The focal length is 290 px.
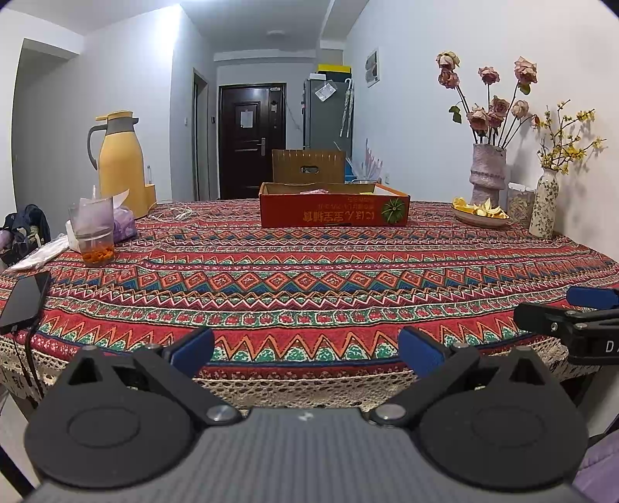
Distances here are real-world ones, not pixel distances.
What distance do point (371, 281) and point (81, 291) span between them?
394 millimetres

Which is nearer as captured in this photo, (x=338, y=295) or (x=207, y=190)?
(x=338, y=295)

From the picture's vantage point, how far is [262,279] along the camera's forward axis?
14.39 inches

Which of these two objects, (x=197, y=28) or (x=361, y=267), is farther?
(x=197, y=28)

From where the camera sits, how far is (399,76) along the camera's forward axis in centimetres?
169.6

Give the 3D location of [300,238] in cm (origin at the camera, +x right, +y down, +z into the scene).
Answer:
(-1.4, -3.5, 52.9)

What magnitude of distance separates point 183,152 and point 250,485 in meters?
3.583

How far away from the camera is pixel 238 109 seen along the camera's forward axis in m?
4.461

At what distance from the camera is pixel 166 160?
263.5cm

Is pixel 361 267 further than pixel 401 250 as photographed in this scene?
No

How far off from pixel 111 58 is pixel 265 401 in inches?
145.54

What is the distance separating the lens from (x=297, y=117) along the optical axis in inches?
182.12

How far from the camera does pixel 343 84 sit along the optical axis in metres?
2.933

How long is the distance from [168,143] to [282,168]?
184.6 centimetres

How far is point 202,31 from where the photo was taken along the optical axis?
287.8 cm

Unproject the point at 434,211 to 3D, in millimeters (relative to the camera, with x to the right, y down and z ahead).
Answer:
(393, -146, 830)

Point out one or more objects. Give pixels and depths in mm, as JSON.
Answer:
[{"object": "bench", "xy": [310, 271], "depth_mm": 393}]

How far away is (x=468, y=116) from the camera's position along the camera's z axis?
68.9 cm
